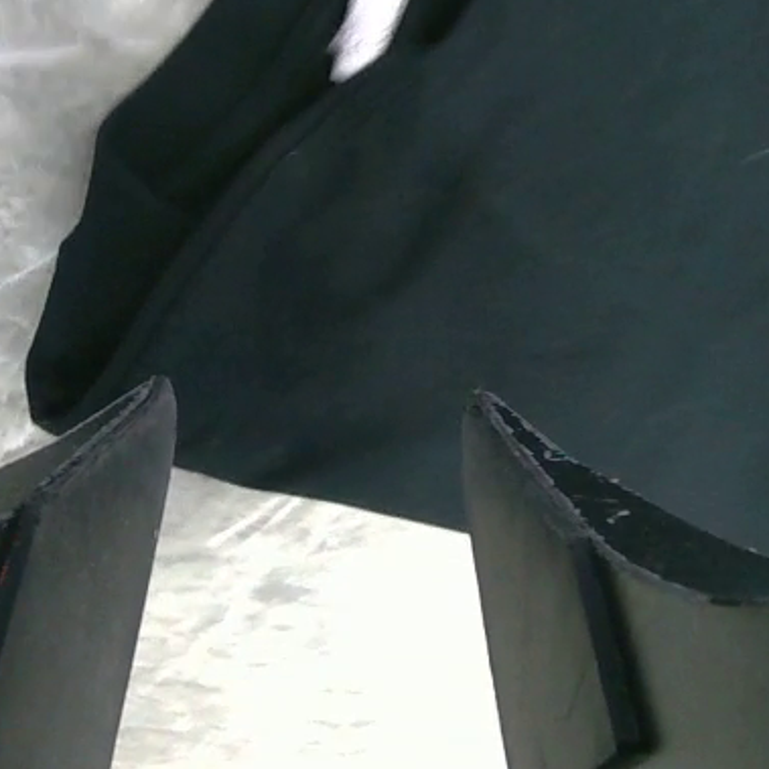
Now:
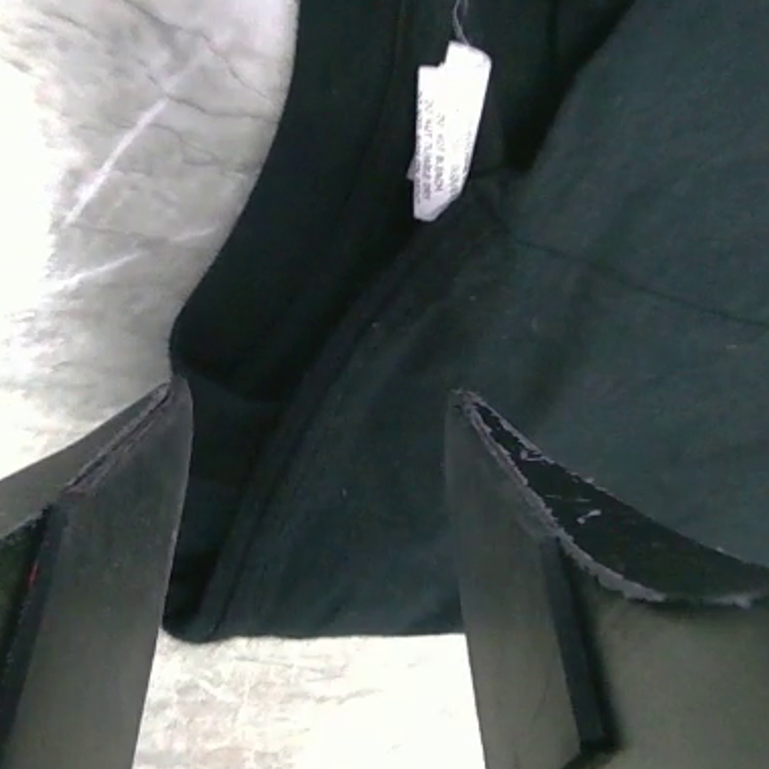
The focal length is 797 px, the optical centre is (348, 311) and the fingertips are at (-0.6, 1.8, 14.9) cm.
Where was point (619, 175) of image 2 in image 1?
[500, 81]
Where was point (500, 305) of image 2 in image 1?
[400, 159]
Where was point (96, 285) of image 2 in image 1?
[34, 67]
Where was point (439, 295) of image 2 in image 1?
[352, 135]
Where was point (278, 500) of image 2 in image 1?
[182, 305]
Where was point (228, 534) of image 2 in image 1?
[128, 329]
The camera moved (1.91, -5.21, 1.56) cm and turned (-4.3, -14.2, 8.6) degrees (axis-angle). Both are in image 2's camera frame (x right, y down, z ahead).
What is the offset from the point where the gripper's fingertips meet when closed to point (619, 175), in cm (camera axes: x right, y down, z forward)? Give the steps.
In image 1: (500, 81)
Lens distortion: small
Without the rotation = (500, 81) rotated by (4.3, 14.2, -8.6) degrees = (680, -45)
Shift in y = -45 - 175 = -220 px
Pixels from centre = -45 - 311 = -356 px
Depth = (focal length * move down - pixels from centre * move ahead) / shift = (797 * (-5.21) - (-356) * 1.56) / (-220) = (-4152.37 - (-555.36)) / (-220) = -3597.01 / (-220) = 16.4 cm
Right of the camera = (x - centre x) * depth / focal length = (619 - 348) * 16.4 / 797 = 5.6 cm
Down from the camera = (y - centre y) * depth / focal length = (175 - 311) * 16.4 / 797 = -2.8 cm
Offset = (right, down, depth) - fingertips = (5.6, -2.8, 16.4) - (-0.6, 1.8, 14.9) = (6.2, -4.6, 1.5) cm
Is that point where the fingertips would close? no
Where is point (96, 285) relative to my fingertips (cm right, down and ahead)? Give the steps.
In image 1: (34, 67)
Lens distortion: small
Without the rotation = (34, 67) rotated by (4.3, 14.2, -8.6) degrees = (206, 53)
Shift in y = 53 - 285 = -232 px
Pixels from centre = 53 - 311 = -258 px
Depth = (focal length * move down - pixels from centre * move ahead) / shift = (797 * (-5.21) - (-258) * 1.56) / (-232) = (-4152.37 - (-402.48)) / (-232) = -3749.89 / (-232) = 16.2 cm
Right of the camera = (x - centre x) * depth / focal length = (96 - 348) * 16.2 / 797 = -5.1 cm
Down from the camera = (y - centre y) * depth / focal length = (285 - 311) * 16.2 / 797 = -0.5 cm
Offset = (right, down, depth) - fingertips = (-5.1, -0.5, 16.2) - (-0.6, 1.8, 14.9) = (-4.5, -2.3, 1.3) cm
Is that point where the fingertips would close? no
